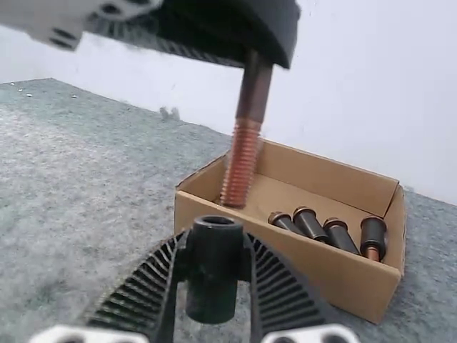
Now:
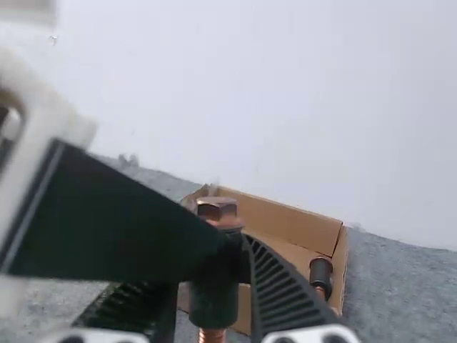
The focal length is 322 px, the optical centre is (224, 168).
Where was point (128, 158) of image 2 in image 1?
[170, 111]
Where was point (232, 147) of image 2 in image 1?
[277, 100]
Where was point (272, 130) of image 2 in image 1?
[322, 81]
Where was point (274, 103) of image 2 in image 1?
[327, 50]
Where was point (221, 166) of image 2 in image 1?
[264, 121]
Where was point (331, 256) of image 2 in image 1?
[383, 217]
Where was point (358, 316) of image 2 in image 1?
[414, 280]
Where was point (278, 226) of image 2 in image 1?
[326, 183]
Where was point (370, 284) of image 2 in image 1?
[426, 247]
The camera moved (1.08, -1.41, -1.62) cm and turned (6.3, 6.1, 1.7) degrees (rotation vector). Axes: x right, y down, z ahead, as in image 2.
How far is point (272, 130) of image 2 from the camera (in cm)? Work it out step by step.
In image 1: (322, 81)
Lens distortion: small
Corrected for the turn = (322, 81) rotated by (-6.3, -6.1, -1.7) degrees = (282, 118)
Parallax in y = 118 - 130 = -12 px
Pixels from centre = 118 - 168 = -50 px
Depth = (focal length * move down - pixels from centre * move ahead) / parallax = (322 * (-1.41) - (-50) * (-1.62)) / (-12) = (-454.02 - 81) / (-12) = -535.02 / (-12) = 44.6 cm
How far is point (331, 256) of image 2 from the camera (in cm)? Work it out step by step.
In image 1: (383, 217)
Lens distortion: small
Corrected for the turn = (383, 217) rotated by (-6.3, -6.1, -1.7) degrees = (347, 247)
Parallax in x = 347 - 331 = 16 px
Pixels from centre = 347 - 224 = 123 px
Depth = (focal length * move right - pixels from centre * move ahead) / parallax = (322 * 1.08 - 123 * (-1.62)) / 16 = (347.76 - (-199.26)) / 16 = 547.02 / 16 = 34.2 cm
